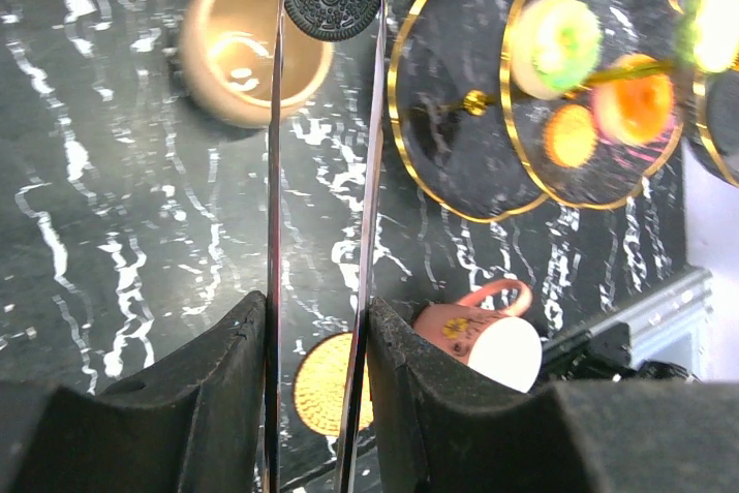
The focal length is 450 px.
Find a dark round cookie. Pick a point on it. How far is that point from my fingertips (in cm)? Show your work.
Where the fingertips would meet: at (315, 302), depth: about 14.9 cm
Dark round cookie: at (728, 100), depth: about 23.8 cm
Forward = object depth - fingertip depth = 23.8 - 14.9 = 8.9 cm
Right of the fingertips: about 22.0 cm
Down from the fingertips: about -9.8 cm
Straight-line distance = sqrt(forward^2 + right^2 + down^2) = sqrt(8.9^2 + 22.0^2 + (-9.8)^2) = 25.7 cm
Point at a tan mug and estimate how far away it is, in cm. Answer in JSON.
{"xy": [490, 340], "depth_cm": 37.7}
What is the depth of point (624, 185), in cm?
35.6
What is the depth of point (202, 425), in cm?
6.6
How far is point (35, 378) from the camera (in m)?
0.336
